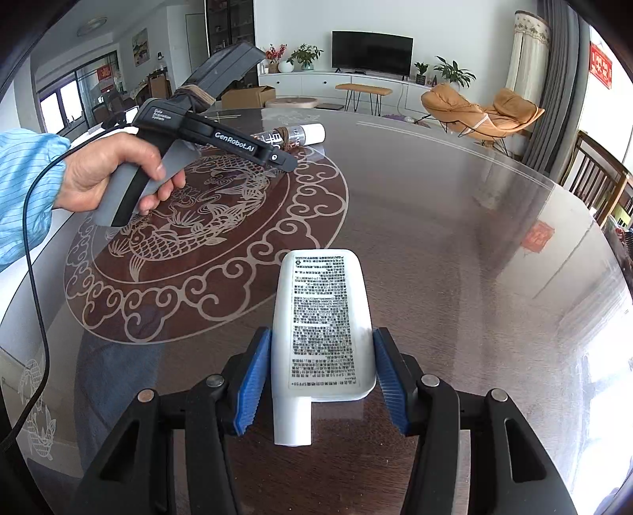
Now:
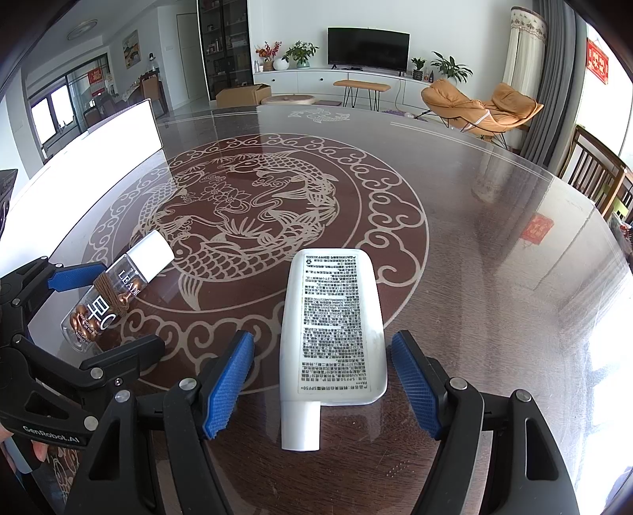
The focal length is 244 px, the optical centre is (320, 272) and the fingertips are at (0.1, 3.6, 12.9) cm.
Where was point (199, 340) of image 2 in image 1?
[132, 303]
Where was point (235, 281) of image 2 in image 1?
[166, 260]
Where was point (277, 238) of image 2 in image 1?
[205, 227]
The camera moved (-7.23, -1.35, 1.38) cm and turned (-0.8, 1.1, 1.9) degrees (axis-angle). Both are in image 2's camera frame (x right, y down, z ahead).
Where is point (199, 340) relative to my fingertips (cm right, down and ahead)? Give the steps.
Match in image 1: (132, 303)
Lens distortion: too large to triangulate
Estimated depth ≈ 12.6 cm
Right of the camera ≈ -7.0 cm
Down from the camera ≈ 4.0 cm
Offset = (right, down, depth) - fingertips = (-7.0, 4.0, 12.6) - (0.1, 3.6, 12.9) = (-7.1, 0.4, -0.3) cm
Would the fingertips close on that exact spot? no
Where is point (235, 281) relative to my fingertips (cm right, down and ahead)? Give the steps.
Match in image 1: (166, 260)
Lens distortion: too large to triangulate
Estimated depth ≈ 15.2 cm
Right of the camera ≈ -5.5 cm
Down from the camera ≈ 0.6 cm
Offset = (right, down, depth) - fingertips = (-5.5, 0.6, 15.2) - (0.1, 3.6, 12.9) = (-5.6, -3.0, 2.3) cm
Would the fingertips close on that exact spot? no
